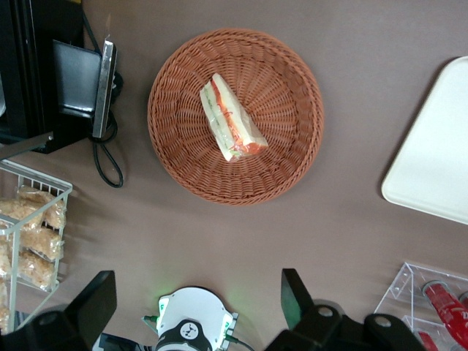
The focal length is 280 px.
Query: How wide is the basket seen at [172, 156] from the gripper's point of view?
Result: 29.0 centimetres
Query: Distance of the sandwich seen at [232, 118] relative to the basket seen at [172, 156]?
Result: 15.6 centimetres
Query: Which one is more in the foreground, the sandwich seen at [232, 118] or the basket seen at [172, 156]?
Result: The sandwich
